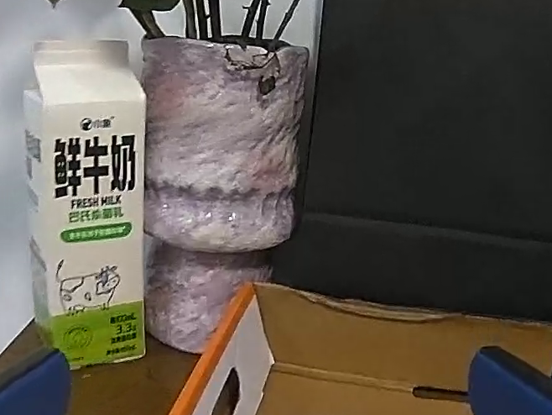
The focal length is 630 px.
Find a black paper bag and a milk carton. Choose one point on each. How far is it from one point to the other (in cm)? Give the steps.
Black paper bag: at (485, 106), depth ≈ 41.7 cm
Milk carton: at (85, 102), depth ≈ 39.4 cm
Difference in the image plane ≈ 27.1 cm
Depth difference = 41.7 - 39.4 = 2.3 cm
Distance = sqrt(difference in the image plane^2 + depth difference^2) = sqrt(27.1^2 + 2.3^2) = 27.2 cm
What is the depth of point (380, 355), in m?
0.452
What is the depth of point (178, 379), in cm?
44.6
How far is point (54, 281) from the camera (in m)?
0.414
